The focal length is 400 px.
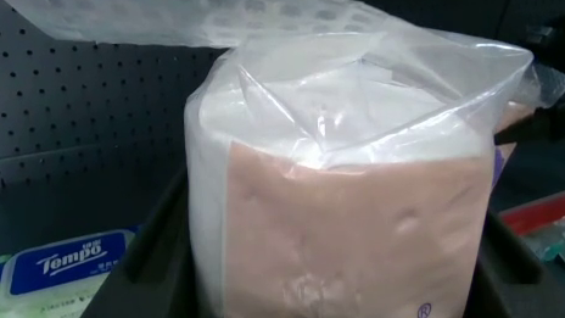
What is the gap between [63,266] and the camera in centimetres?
40.1

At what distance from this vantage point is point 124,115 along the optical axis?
583 mm

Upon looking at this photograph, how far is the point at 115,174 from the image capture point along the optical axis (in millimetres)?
593

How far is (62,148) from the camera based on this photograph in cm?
56.9

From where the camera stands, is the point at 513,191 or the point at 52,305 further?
the point at 513,191

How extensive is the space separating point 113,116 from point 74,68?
8.1 cm

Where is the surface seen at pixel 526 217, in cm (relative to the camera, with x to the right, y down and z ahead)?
(40.1, 9.6, 63.9)

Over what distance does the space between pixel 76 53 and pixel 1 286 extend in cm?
30.0

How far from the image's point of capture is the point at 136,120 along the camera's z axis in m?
0.59

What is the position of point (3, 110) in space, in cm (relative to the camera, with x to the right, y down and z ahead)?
(-36.5, -6.3, 51.8)

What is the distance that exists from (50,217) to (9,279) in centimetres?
14.1

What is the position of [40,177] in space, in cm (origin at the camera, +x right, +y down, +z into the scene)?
(-35.0, 2.7, 57.0)

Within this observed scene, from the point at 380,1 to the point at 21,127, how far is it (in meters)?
0.57

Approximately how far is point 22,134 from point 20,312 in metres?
0.29

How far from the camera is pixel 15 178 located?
0.56 metres

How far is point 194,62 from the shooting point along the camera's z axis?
583 millimetres

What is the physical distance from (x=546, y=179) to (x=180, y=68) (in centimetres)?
64.8

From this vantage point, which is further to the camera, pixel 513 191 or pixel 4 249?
pixel 513 191

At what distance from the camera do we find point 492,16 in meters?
0.77

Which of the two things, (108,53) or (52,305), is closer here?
(52,305)

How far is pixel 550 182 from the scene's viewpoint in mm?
689
